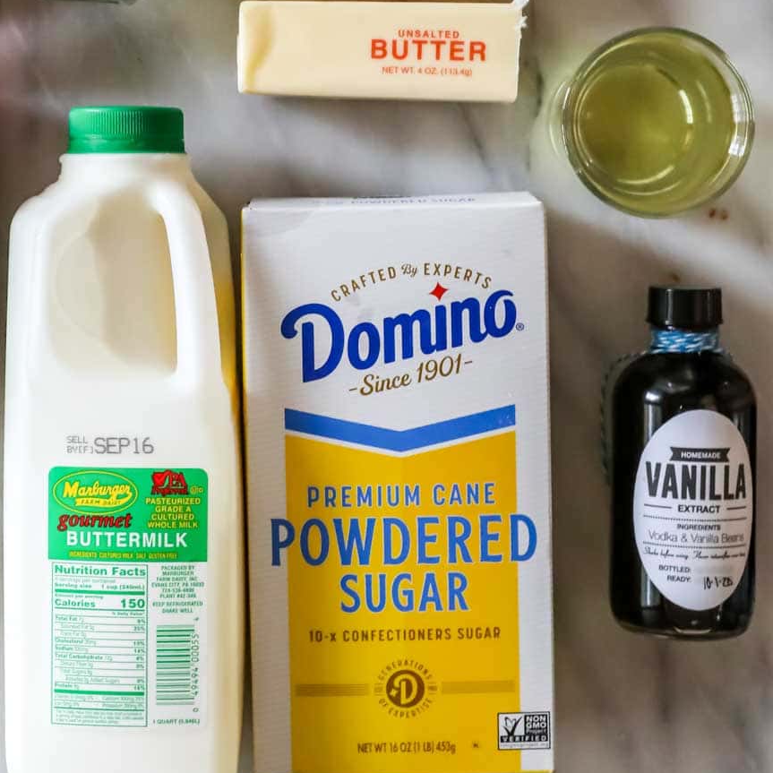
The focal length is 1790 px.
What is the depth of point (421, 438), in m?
0.586
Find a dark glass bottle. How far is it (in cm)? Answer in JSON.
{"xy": [683, 476], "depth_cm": 58.0}
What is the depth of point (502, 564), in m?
0.589
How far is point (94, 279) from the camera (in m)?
0.574
